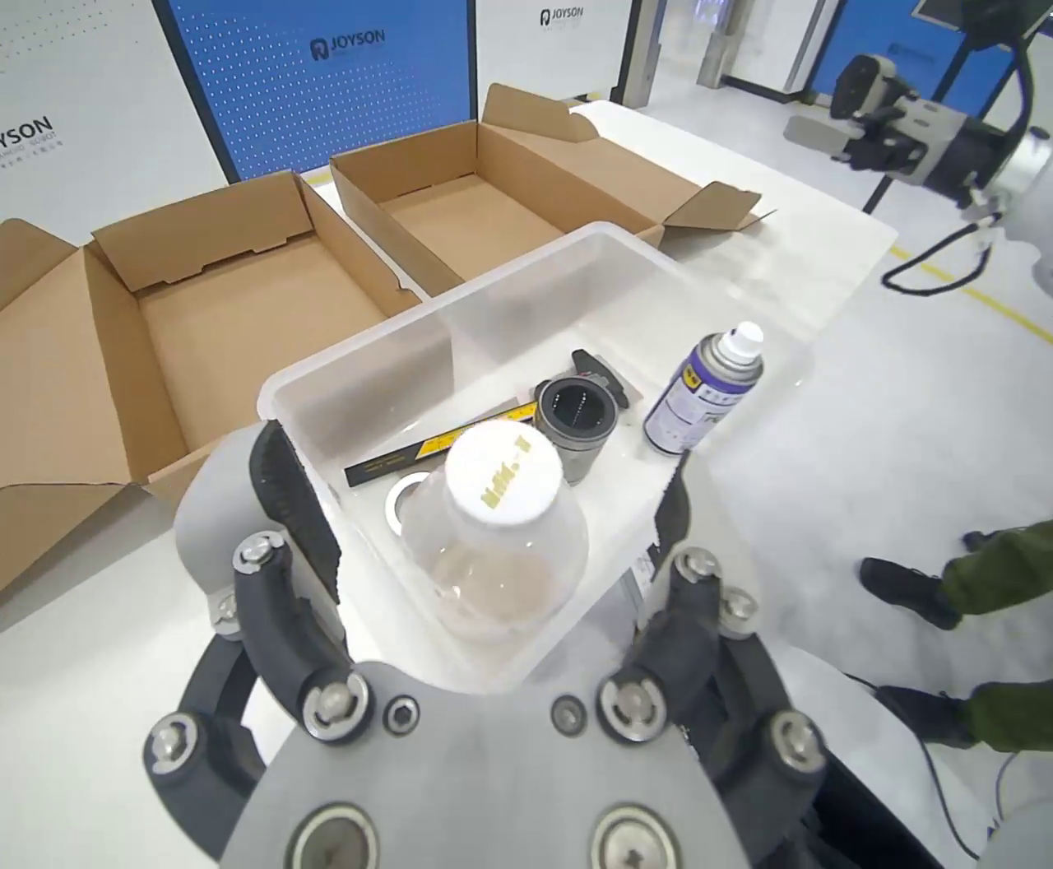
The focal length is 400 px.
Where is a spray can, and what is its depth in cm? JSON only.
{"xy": [703, 390], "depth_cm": 25.1}
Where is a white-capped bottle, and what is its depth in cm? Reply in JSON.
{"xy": [502, 526], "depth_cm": 9.0}
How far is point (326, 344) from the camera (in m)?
0.37
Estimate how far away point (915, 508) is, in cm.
109.3
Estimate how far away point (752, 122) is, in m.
3.16
